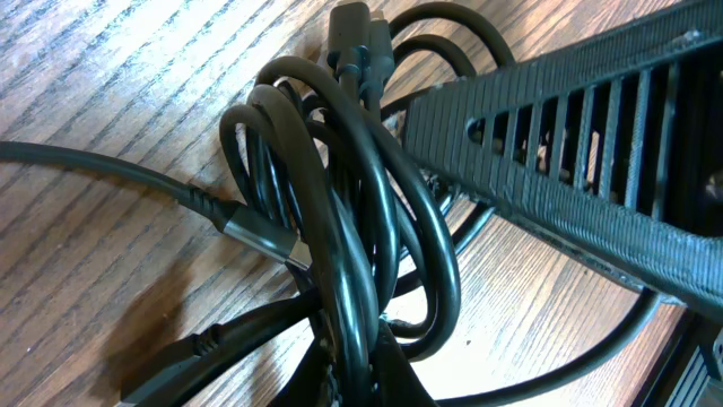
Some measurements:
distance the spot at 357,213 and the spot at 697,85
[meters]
About 0.076 m.
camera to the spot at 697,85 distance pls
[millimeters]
It's roughly 76 mm from the lens.
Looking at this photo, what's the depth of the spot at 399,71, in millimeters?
I'd estimate 157 mm.
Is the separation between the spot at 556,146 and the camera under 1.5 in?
no
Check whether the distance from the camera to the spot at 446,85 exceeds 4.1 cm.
yes
